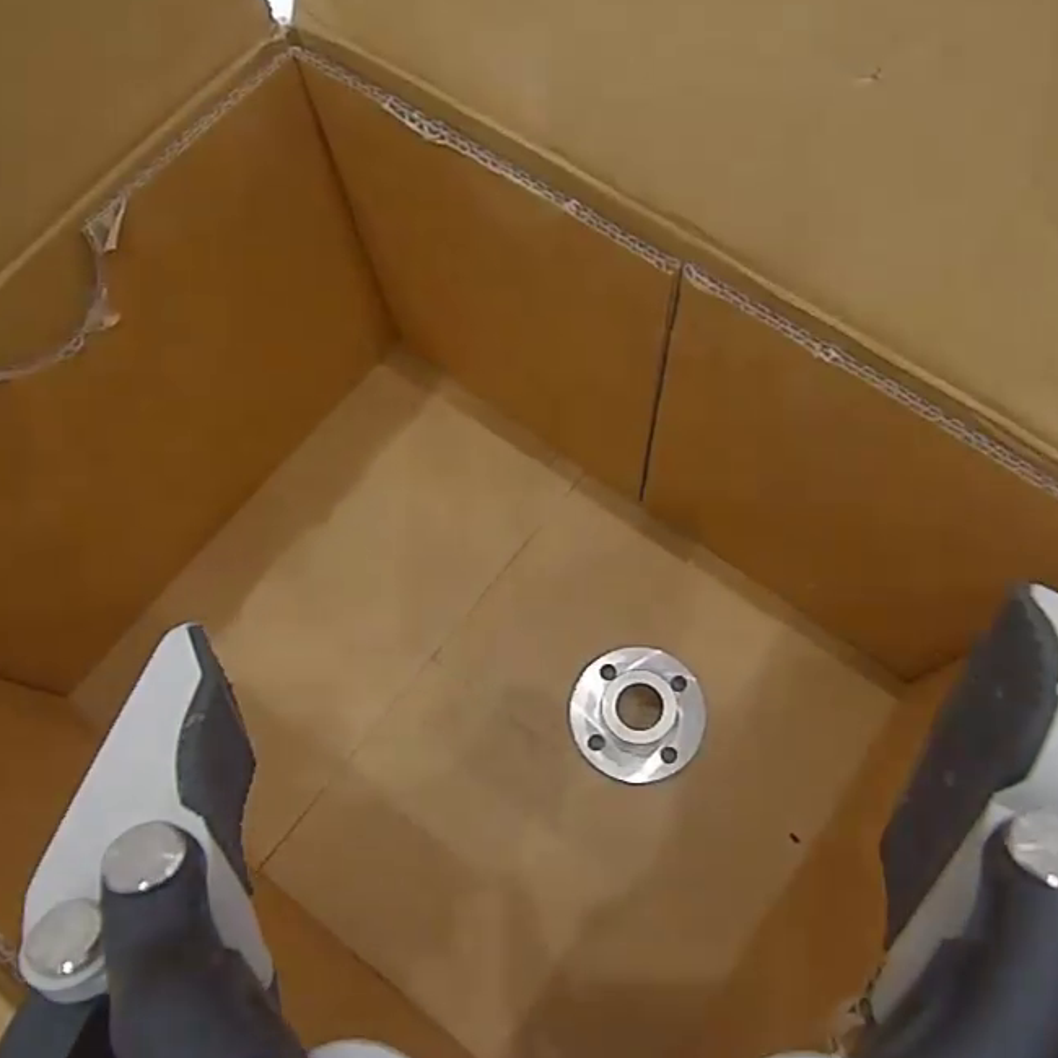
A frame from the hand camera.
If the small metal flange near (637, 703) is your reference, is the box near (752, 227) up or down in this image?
up
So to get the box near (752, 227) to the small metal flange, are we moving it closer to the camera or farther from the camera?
farther
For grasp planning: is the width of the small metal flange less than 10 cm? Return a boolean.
true
